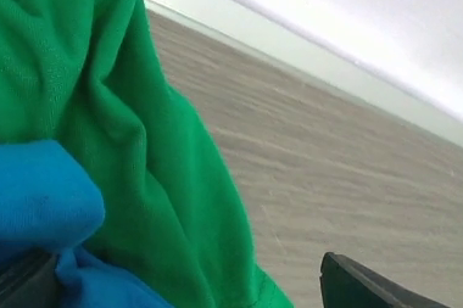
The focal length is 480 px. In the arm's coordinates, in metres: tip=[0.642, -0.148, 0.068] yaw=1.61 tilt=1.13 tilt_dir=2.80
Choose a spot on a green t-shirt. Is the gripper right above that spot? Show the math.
Green t-shirt: at (7, 15)
Spot straight below the gripper: (189, 264)
Offset right in the picture: about -0.054 m
Offset up in the picture: about 0.069 m
Picture right, in the arm's axes = (cos(yaw), sin(yaw)) = (cos(1.61), sin(1.61)) = (-0.039, 0.999)
Picture up, in the arm's axes = (-sin(yaw), cos(yaw)) = (-0.999, -0.039)
Move = offset right * picture right + offset up * picture up = -0.054 * (-0.039, 0.999) + 0.069 * (-0.999, -0.039) = (-0.067, -0.057) m
New position = tip + move = (0.642, -0.148) + (-0.067, -0.057) = (0.575, -0.205) m
Length of the move = sqrt((-0.067)^2 + (-0.057)^2) = 0.088 m
Lined up (within 0.02 m)? 0.088 >= 0.02, so no
